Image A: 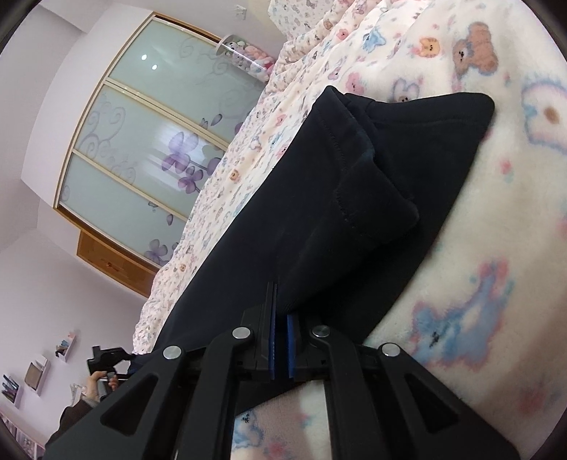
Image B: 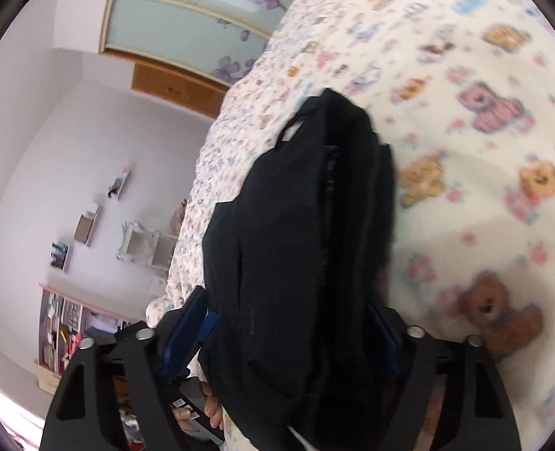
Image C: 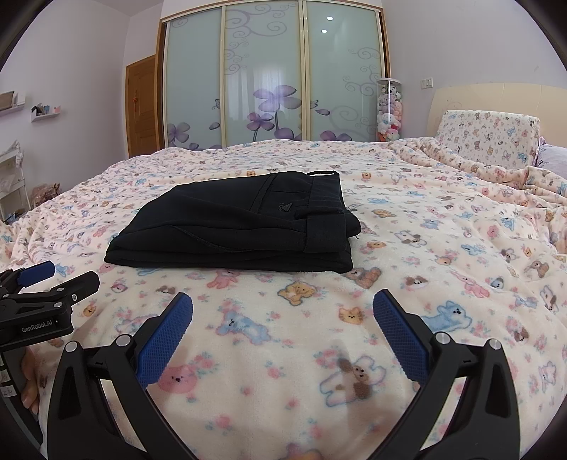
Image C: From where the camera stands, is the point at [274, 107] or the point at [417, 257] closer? The point at [417, 257].
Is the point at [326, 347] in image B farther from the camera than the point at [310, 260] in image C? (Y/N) N.
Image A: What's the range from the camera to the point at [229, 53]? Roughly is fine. 5 ft.
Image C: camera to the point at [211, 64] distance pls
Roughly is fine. 6 ft.
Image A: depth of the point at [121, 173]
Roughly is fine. 6 ft.
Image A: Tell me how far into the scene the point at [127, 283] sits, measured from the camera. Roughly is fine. 9 ft.
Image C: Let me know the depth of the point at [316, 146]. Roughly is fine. 4 ft.
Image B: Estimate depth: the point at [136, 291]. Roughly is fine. 6 ft.
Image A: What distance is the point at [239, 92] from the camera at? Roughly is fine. 6 ft.
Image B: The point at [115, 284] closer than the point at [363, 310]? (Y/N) N.
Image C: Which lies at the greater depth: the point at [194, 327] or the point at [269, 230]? The point at [269, 230].
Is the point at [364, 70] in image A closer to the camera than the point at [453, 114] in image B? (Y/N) N.
